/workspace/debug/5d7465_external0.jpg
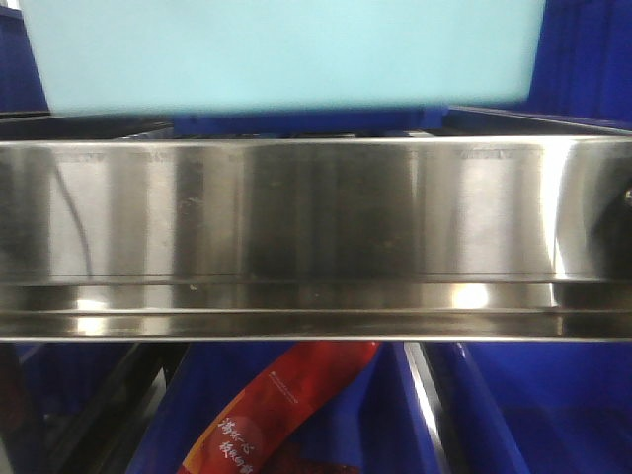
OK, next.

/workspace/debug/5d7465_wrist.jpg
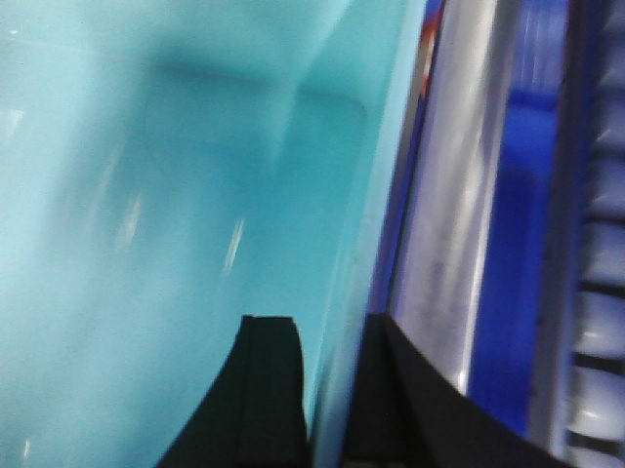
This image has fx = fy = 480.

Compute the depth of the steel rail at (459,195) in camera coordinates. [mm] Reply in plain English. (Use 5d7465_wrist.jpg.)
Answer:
236 mm from the camera.
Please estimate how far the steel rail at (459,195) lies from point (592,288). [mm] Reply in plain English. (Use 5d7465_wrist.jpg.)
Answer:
About 73 mm, straight-line.
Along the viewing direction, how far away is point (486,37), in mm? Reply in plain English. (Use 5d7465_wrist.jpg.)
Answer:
Estimated at 263 mm.
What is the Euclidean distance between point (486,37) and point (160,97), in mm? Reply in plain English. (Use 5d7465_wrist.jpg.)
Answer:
Approximately 174 mm.
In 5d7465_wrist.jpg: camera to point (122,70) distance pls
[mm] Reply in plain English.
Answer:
I'd say 222 mm.
